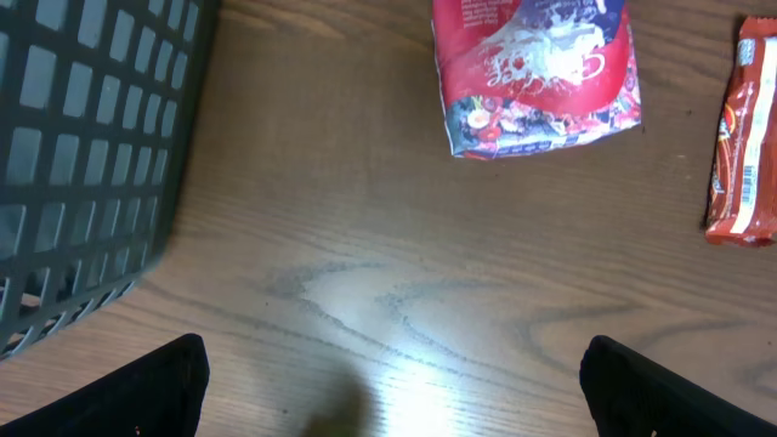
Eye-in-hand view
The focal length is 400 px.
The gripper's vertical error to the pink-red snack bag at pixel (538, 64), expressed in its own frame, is 4.9 cm up.
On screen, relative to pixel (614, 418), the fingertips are higher.
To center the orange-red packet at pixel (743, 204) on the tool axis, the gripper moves 27.3 cm right and 5.1 cm down.
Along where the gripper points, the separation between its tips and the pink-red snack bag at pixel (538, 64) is 21.1 cm.
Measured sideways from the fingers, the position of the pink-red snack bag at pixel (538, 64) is 9.8 cm right.
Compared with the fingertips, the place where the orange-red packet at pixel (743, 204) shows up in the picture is higher.
